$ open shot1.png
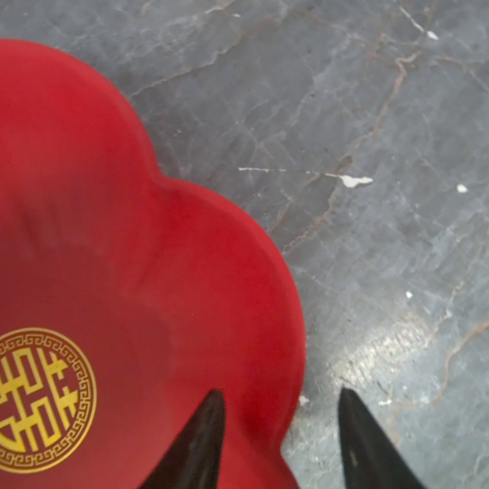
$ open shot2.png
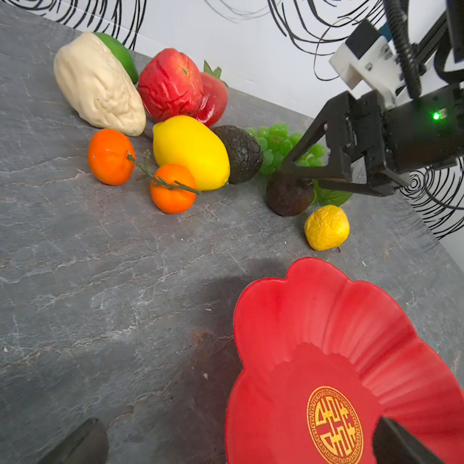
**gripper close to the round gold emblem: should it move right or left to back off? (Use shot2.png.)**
left

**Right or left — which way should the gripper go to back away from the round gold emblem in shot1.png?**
right

